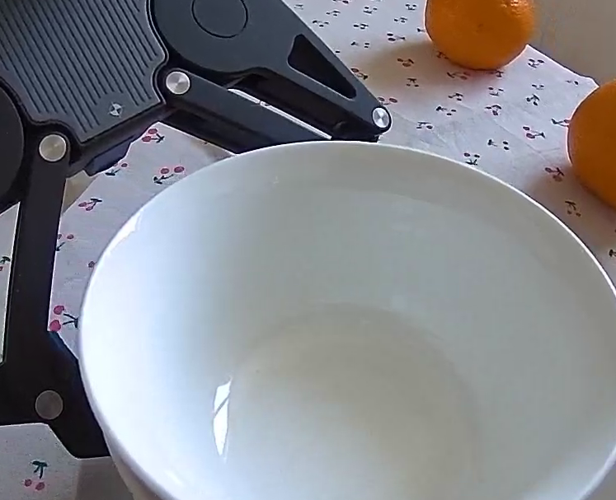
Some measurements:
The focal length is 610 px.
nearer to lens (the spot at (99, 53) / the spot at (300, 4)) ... the spot at (99, 53)
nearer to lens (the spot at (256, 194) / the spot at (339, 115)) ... the spot at (256, 194)
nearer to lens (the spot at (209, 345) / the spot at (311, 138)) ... the spot at (209, 345)
